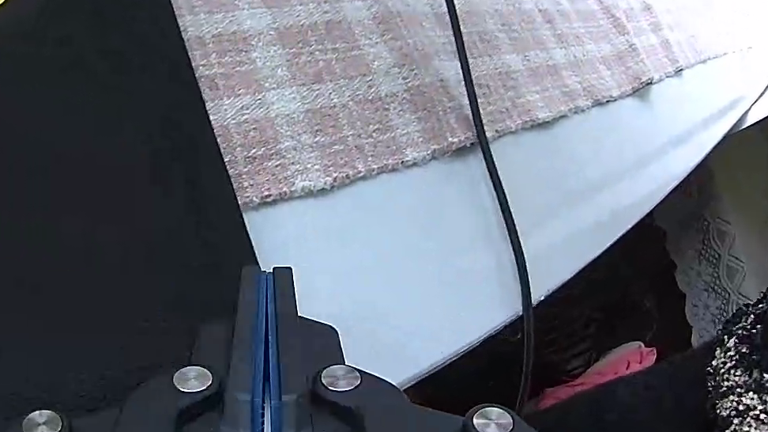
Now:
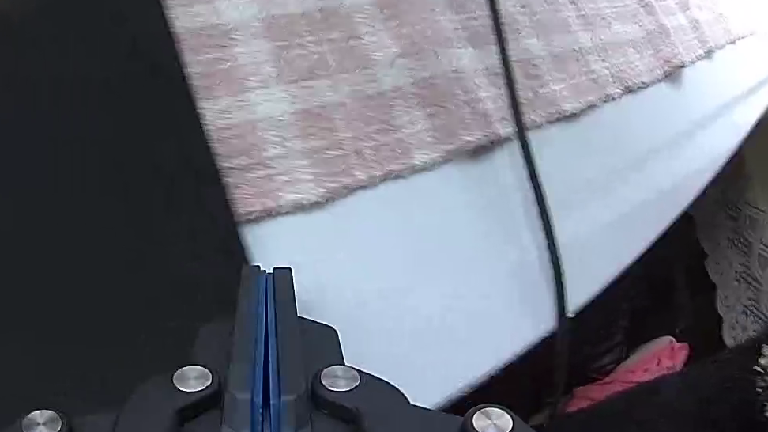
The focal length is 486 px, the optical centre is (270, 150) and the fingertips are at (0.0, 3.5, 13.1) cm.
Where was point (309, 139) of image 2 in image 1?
[316, 134]
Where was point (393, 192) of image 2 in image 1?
[388, 183]
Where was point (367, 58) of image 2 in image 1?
[367, 66]
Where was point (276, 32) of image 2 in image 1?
[287, 40]
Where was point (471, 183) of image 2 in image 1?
[454, 179]
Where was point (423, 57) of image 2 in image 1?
[414, 67]
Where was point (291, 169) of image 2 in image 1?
[302, 160]
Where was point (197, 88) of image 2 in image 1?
[220, 86]
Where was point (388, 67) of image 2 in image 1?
[384, 75]
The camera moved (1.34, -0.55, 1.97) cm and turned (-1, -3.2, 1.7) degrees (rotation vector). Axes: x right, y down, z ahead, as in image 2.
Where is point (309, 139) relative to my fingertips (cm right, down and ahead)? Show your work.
Match in image 1: (316, 134)
Lens distortion: small
Corrected for the turn = (316, 134) rotated by (1, 3.2, -1.7) degrees = (343, 124)
Parallax in x = 343 − 309 = 34 px
Pixels from centre = 343 − 270 = 73 px
Depth = (focal length × move right − pixels from centre × move ahead) / parallax = (486 × 1.34 − 73 × 1.97) / 34 = (651.24 − 143.81) / 34 = 507.43 / 34 = 14.9 cm
Right of the camera = (x − centre x) × depth / focal length = (309 − 270) × 14.9 / 486 = 1.2 cm
Down from the camera = (y − centre y) × depth / focal length = (139 − 150) × 14.9 / 486 = -0.3 cm
From the fingertips = (right, down, depth) − fingertips = (1.2, -0.3, 14.9) − (0.0, 3.5, 13.1) = (1.2, -3.8, 1.8) cm
Between the fingers? no
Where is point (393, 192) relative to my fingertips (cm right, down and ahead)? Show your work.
Match in image 1: (388, 183)
Lens distortion: small
Corrected for the turn = (388, 183) rotated by (1, 3.2, -1.7) degrees = (418, 171)
Parallax in x = 418 − 393 = 25 px
Pixels from centre = 418 − 270 = 148 px
Depth = (focal length × move right − pixels from centre × move ahead) / parallax = (486 × 1.34 − 148 × 1.97) / 25 = (651.24 − 291.56) / 25 = 359.68 / 25 = 14.4 cm
Right of the camera = (x − centre x) × depth / focal length = (393 − 270) × 14.4 / 486 = 3.6 cm
Down from the camera = (y − centre y) × depth / focal length = (192 − 150) × 14.4 / 486 = 1.2 cm
From the fingertips = (right, down, depth) − fingertips = (3.6, 1.2, 14.4) − (0.0, 3.5, 13.1) = (3.6, -2.3, 1.3) cm
Between the fingers? no
